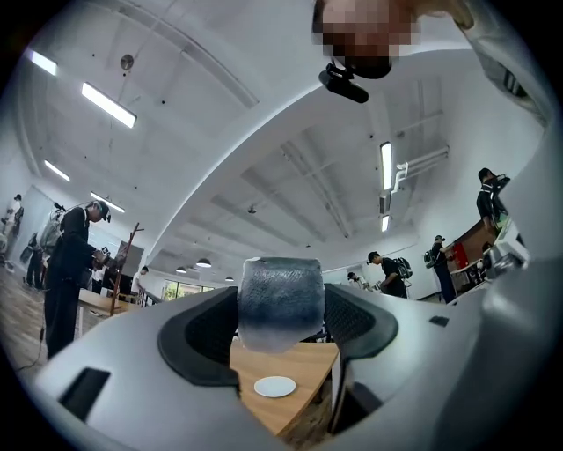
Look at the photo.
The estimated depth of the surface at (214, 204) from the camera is 3.63 m.
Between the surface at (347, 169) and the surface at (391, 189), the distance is 1.06 m.
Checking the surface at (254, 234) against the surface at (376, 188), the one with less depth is the surface at (376, 188).
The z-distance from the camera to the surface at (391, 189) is 2.34 m.
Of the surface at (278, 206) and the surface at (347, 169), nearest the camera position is the surface at (347, 169).
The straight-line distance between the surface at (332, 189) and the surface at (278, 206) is 1.50 m.
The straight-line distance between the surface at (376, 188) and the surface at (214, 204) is 4.57 m.
